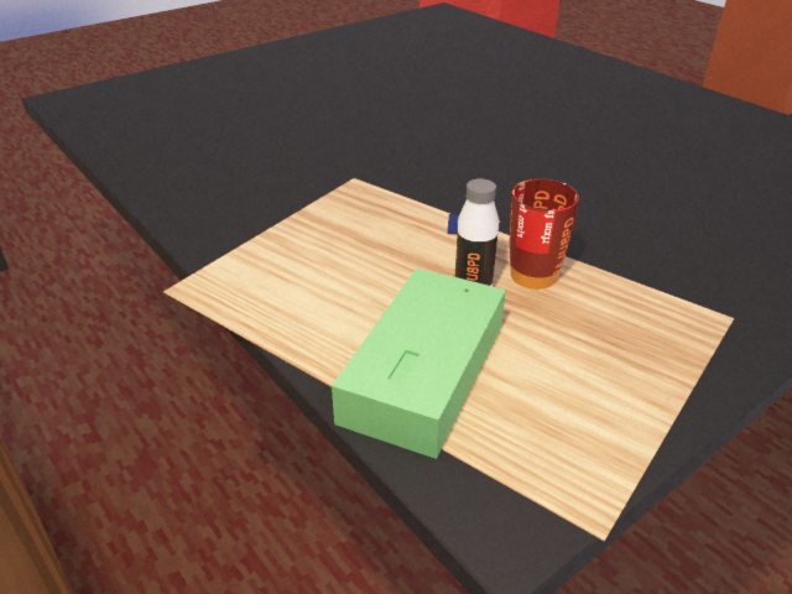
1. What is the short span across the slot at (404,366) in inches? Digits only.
0.6
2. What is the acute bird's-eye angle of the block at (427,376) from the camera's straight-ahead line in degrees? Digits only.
24
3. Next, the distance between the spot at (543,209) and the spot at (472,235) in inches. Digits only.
4.7
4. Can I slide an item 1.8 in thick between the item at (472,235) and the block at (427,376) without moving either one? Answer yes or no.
no
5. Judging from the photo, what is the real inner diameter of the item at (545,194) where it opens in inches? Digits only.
2.6
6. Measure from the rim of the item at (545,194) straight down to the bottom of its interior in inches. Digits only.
4.1
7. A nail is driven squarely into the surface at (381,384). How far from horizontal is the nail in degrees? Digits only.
89
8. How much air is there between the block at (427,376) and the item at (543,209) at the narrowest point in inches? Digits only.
2.8
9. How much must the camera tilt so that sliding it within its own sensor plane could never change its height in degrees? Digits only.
52
